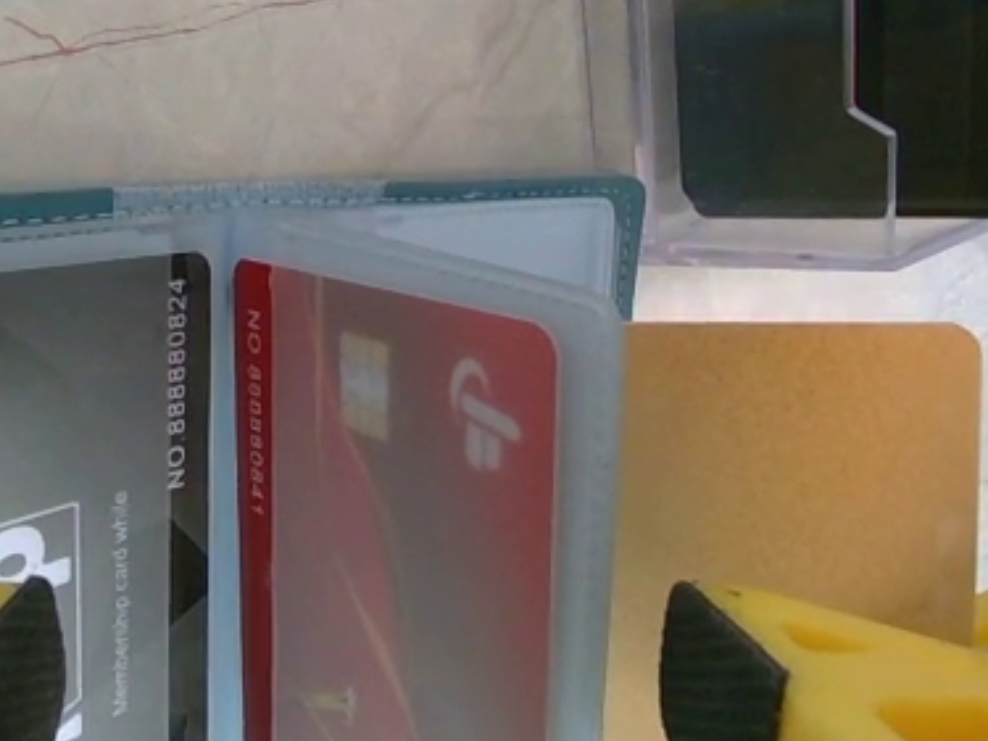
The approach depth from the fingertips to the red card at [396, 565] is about 1.6 cm.
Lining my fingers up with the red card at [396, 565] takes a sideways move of 0.4 cm right.
